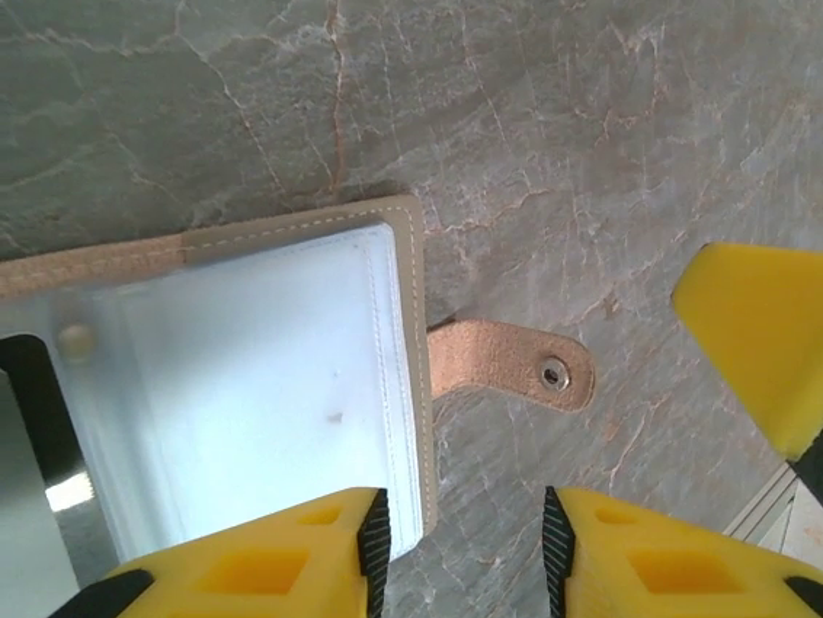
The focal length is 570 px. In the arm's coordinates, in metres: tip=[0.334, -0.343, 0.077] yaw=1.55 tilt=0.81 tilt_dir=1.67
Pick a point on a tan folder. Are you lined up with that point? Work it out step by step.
Tan folder: pixel (247, 372)
Where the gripper would land if it went straight down: (293, 397)
Error right in the picture ≈ -0.008 m
Error up in the picture ≈ 0.010 m
Picture right, in the arm's axes = (cos(yaw), sin(yaw)) = (cos(1.55), sin(1.55)) = (0.021, 1.000)
Picture up, in the arm's axes = (-sin(yaw), cos(yaw)) = (-1.000, 0.021)
Move = error right * picture right + error up * picture up = -0.008 * (0.021, 1.000) + 0.010 * (-1.000, 0.021) = (-0.010, -0.008) m
New position = tip + move = (0.334, -0.343) + (-0.010, -0.008) = (0.324, -0.351) m
Length of the move = sqrt((-0.010)^2 + (-0.008)^2) = 0.013 m
Lined up (within 0.02 m)? 0.013 < 0.02, so yes
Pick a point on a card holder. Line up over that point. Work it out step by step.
Card holder: pixel (218, 372)
Where the gripper would land if it went straight down: (293, 397)
Error right in the picture ≈ -0.014 m
Error up in the picture ≈ 0.013 m
Picture right, in the arm's axes = (cos(yaw), sin(yaw)) = (cos(1.55), sin(1.55)) = (0.021, 1.000)
Picture up, in the arm's axes = (-sin(yaw), cos(yaw)) = (-1.000, 0.021)
Move = error right * picture right + error up * picture up = -0.014 * (0.021, 1.000) + 0.013 * (-1.000, 0.021) = (-0.013, -0.014) m
New position = tip + move = (0.334, -0.343) + (-0.013, -0.014) = (0.321, -0.357) m
Length of the move = sqrt((-0.013)^2 + (-0.014)^2) = 0.019 m
Lined up before the move (within 0.02 m)? 0.019 < 0.02, so yes
